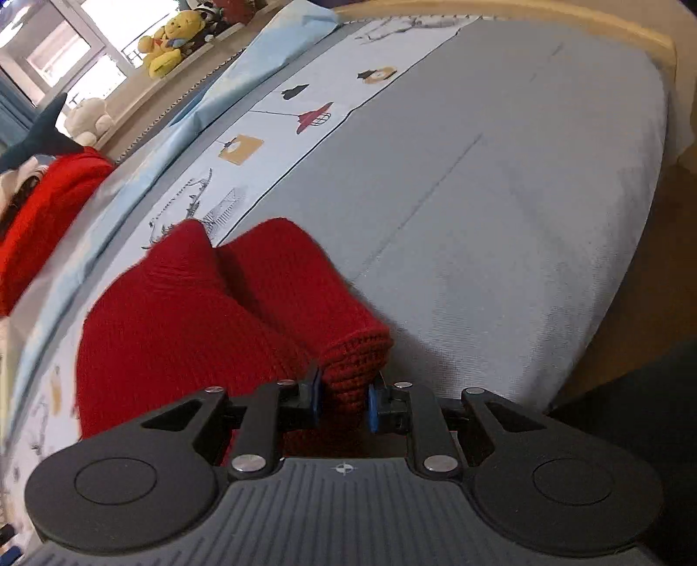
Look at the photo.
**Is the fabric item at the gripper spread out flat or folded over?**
The fabric item is folded over.

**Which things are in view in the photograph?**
In view are a black gripper, red fabric items, a grey bed covering with a printed white strip, plush toys and a window.

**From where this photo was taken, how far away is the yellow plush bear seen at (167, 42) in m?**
Approximately 0.929 meters.

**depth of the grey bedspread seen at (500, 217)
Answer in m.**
Approximately 0.237 meters.

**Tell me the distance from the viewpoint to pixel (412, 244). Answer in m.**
Approximately 0.259 meters.

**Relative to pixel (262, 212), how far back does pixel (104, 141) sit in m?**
Approximately 0.574 meters.

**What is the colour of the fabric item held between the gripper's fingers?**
The fabric item held by the gripper is red.

